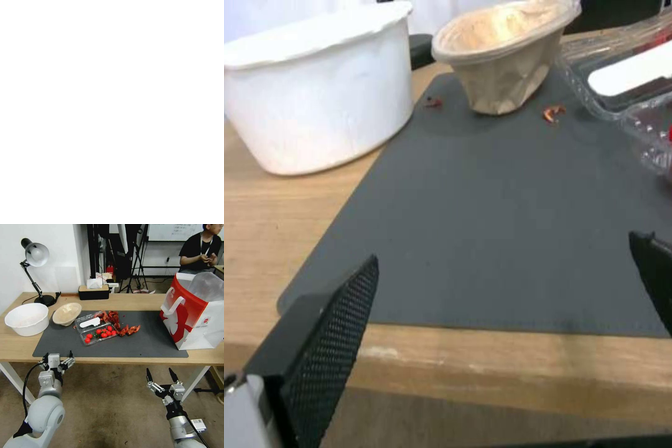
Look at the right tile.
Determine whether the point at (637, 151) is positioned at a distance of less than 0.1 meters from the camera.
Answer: No.
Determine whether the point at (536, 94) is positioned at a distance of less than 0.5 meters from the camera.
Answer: Yes.
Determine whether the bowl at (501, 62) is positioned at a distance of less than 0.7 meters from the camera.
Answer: Yes.
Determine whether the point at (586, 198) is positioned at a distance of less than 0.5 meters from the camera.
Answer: Yes.
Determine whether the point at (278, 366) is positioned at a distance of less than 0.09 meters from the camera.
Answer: Yes.
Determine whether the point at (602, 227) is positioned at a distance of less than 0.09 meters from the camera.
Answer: No.
